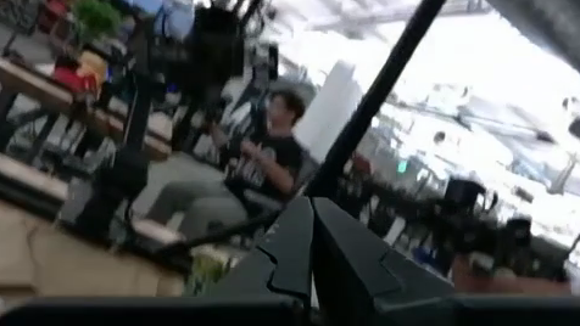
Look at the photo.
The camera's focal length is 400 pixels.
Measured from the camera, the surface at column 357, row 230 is 3.3 in away.
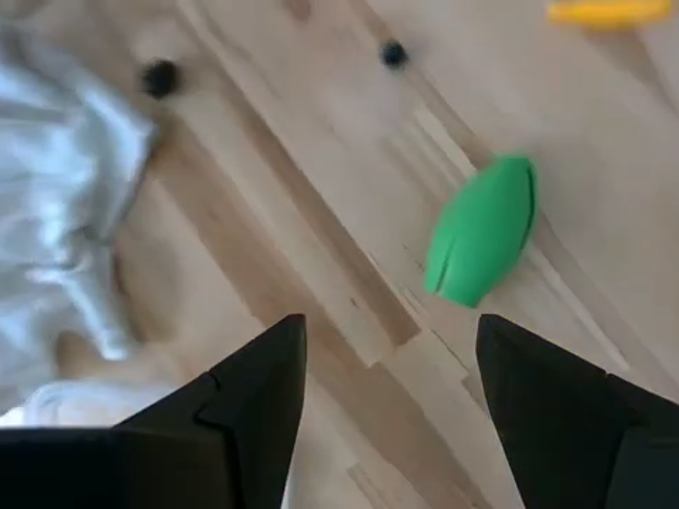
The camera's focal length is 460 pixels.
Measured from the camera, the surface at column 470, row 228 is 10.0 in away.
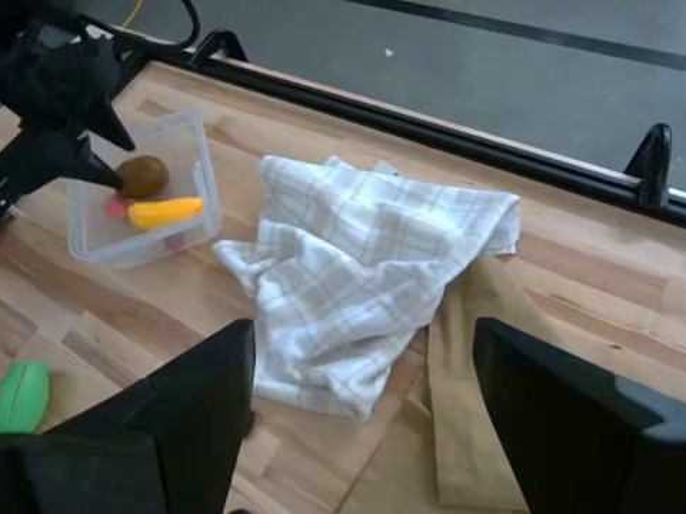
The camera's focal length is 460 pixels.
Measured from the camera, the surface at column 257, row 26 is 82.4 in away.
